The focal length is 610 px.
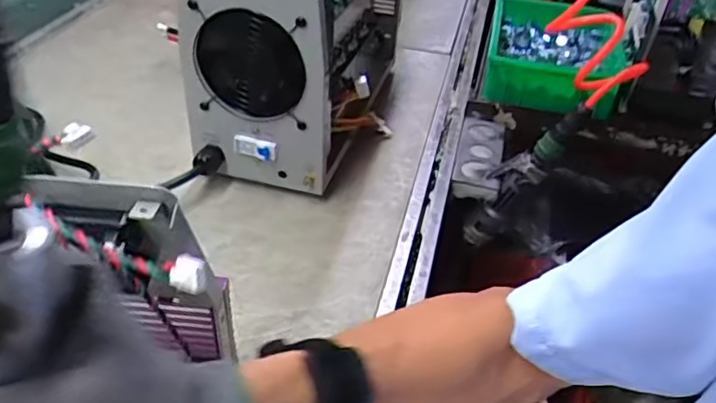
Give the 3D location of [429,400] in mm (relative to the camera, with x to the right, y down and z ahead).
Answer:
(40, 113, 344)

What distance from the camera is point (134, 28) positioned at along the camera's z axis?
3.360 feet

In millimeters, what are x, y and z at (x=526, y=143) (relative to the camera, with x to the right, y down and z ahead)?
(229, -78, 828)

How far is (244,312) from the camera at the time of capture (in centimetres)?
53.6

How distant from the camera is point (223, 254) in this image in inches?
23.27

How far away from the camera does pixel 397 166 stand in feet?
2.406

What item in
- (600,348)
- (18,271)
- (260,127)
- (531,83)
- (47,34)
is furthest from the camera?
(47,34)

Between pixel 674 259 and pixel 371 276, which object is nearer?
pixel 674 259

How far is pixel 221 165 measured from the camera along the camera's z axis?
670 mm

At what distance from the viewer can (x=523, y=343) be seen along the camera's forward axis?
0.367 m

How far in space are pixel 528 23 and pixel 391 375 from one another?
81.7 cm

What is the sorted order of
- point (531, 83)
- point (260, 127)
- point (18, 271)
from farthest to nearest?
point (531, 83)
point (260, 127)
point (18, 271)

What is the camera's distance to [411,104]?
85.7cm

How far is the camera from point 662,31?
0.782m

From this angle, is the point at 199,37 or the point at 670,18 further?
the point at 670,18

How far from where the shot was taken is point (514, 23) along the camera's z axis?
1.004m

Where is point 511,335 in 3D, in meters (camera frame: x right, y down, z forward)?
(0.095, 0.083, 0.376)

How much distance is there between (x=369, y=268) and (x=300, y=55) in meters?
0.210

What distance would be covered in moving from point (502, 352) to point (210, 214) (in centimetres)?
37.0

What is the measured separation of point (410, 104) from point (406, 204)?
230mm

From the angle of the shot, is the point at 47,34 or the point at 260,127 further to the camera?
the point at 47,34

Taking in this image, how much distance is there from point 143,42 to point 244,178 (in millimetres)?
448

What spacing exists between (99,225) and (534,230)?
0.869 metres
